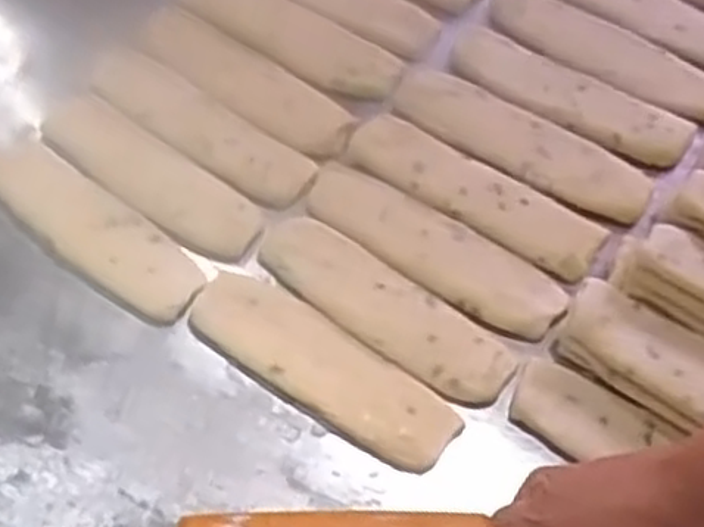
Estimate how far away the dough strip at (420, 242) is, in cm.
64.5
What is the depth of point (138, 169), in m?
0.674
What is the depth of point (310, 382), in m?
0.594
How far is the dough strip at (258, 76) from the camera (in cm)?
70.6
